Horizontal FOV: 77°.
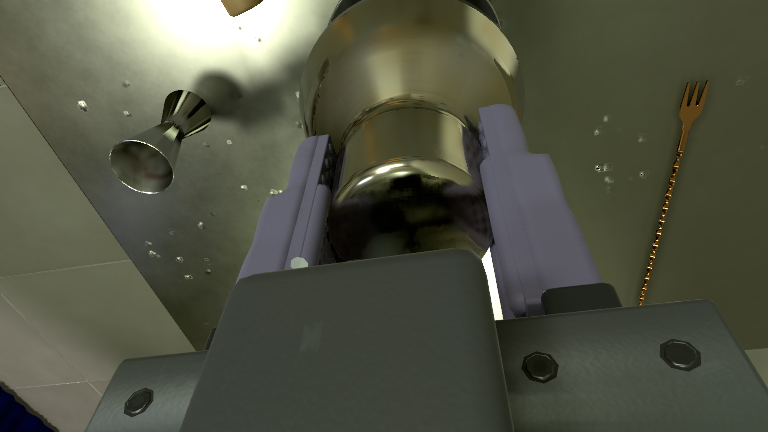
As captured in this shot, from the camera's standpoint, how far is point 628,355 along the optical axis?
65mm

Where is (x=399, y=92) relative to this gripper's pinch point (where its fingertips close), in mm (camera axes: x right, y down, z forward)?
(-4, -18, -13)

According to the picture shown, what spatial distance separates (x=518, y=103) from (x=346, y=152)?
6.7cm

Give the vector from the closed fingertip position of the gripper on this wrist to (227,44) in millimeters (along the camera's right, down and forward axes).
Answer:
(-127, -112, 211)

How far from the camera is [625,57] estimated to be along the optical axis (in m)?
0.361

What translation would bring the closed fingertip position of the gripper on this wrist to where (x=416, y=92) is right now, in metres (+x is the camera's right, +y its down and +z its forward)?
(0.001, -0.018, -0.014)

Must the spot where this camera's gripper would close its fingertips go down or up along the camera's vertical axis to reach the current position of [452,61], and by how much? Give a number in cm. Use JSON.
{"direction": "up", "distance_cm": 2.8}

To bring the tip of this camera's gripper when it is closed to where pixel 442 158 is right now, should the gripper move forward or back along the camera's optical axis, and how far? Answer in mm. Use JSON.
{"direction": "back", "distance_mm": 39}

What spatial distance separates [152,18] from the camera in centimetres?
35.9

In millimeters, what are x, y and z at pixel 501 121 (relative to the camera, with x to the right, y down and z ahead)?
(33, -26, 134)

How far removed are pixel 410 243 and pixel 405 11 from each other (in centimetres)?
7.7

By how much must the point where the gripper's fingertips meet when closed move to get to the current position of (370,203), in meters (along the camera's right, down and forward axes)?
(-0.012, 0.016, -0.037)

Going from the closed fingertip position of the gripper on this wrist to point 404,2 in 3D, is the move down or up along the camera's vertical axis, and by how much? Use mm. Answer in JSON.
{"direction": "up", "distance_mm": 50}

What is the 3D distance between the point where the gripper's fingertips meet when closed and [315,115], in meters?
0.035

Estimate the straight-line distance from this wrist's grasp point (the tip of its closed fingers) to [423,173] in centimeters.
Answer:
4.2

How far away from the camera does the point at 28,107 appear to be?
408 mm

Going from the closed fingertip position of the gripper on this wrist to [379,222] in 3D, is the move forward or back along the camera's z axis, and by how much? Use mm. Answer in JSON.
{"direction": "back", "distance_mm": 35}

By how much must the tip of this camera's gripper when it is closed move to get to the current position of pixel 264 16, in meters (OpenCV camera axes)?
(-0.096, -0.127, 0.197)

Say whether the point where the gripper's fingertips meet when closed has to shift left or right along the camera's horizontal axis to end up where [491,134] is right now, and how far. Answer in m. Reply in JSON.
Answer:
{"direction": "right", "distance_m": 0.021}

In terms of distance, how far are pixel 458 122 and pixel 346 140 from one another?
3.3cm
